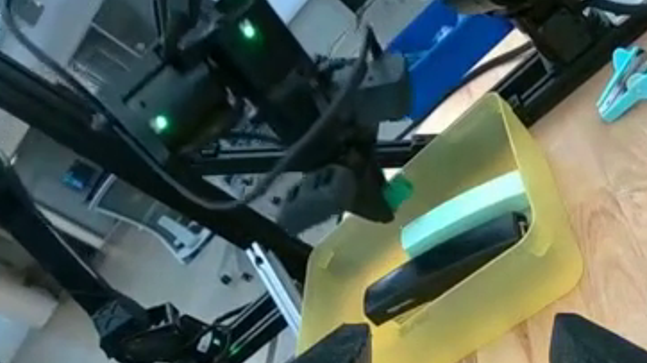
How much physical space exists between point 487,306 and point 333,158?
15.7cm

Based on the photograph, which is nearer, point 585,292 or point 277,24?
point 585,292

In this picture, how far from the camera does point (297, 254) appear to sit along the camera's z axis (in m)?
0.630

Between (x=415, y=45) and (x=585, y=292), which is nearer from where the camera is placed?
(x=585, y=292)

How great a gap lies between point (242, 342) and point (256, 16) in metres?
0.484

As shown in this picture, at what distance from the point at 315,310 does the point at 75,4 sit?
424.7 cm

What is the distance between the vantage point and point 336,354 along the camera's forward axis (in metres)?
0.083

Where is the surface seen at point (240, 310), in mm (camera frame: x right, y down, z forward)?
(-113, 181, 813)

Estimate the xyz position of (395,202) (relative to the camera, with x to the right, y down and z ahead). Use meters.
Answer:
(0.063, 0.019, 0.488)

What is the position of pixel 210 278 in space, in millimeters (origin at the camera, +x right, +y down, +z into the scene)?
(-613, 541, 3260)

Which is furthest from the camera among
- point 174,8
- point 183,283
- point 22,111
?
point 183,283

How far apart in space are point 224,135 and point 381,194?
13.5 centimetres

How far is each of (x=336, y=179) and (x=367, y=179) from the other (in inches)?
2.35

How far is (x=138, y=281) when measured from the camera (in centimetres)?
406.6

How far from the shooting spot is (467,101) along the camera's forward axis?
0.655 meters

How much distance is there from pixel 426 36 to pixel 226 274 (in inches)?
62.20

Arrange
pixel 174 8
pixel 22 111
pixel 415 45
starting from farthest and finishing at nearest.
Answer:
pixel 415 45, pixel 22 111, pixel 174 8

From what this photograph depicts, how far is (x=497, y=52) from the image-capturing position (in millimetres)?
658

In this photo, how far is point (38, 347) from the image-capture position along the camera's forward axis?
4257mm

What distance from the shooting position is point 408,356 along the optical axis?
41.4 cm

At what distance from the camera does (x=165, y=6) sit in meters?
0.384

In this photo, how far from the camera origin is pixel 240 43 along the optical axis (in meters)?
0.397

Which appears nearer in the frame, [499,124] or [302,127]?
[302,127]
